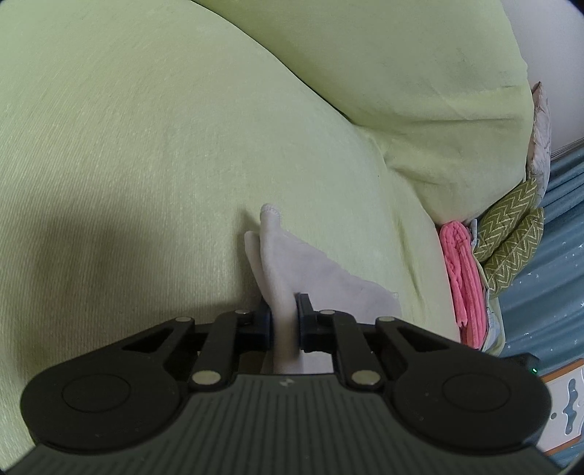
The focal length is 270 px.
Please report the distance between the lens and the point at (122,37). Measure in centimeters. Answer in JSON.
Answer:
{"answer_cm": 15.3}
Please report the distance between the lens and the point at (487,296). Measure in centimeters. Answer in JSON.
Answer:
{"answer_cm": 66.3}
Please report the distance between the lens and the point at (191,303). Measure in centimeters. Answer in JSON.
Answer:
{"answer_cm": 13.5}
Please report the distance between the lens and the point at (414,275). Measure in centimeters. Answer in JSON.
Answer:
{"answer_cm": 50.3}
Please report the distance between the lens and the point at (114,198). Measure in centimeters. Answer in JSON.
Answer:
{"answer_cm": 12.1}
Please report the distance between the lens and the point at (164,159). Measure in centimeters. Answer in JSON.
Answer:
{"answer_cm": 15.5}
